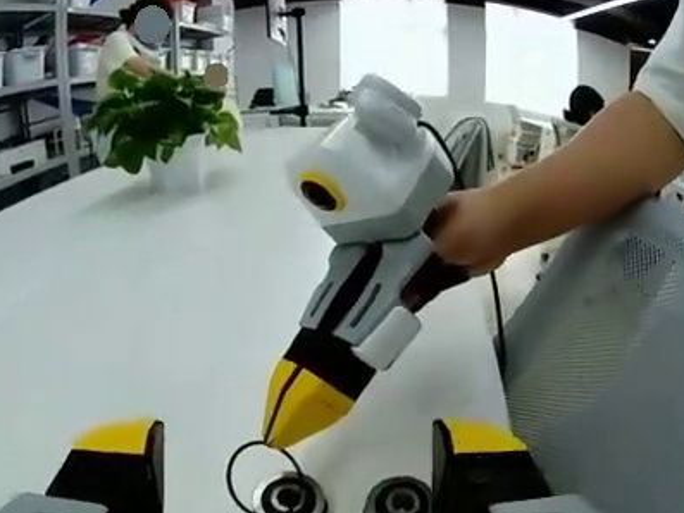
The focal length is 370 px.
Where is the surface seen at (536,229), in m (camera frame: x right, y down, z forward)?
(0.134, -0.018, 0.225)

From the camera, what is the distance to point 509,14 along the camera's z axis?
14.800 feet

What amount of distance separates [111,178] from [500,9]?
6.149m

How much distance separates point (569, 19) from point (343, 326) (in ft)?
22.568

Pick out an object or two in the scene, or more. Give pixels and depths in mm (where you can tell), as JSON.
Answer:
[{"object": "potted plant", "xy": [167, 116], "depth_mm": 668}, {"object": "metal wheel", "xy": [290, 506], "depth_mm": 165}, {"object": "thin black rubber ring", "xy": [255, 470]}]

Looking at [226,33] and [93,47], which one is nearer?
[93,47]

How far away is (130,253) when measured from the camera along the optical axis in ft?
1.574

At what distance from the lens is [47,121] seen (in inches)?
77.97

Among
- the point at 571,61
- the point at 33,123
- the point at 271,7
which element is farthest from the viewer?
the point at 571,61

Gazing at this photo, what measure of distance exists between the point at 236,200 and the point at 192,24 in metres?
3.652

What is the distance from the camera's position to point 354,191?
0.584ft

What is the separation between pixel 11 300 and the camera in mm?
345

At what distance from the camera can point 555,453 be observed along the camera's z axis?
204 millimetres

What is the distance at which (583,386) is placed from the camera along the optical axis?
216 mm

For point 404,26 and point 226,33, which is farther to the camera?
point 404,26

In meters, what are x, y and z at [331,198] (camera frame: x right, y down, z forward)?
(-0.005, -0.030, 0.188)

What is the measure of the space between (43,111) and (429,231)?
3089 mm

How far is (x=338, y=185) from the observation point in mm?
179
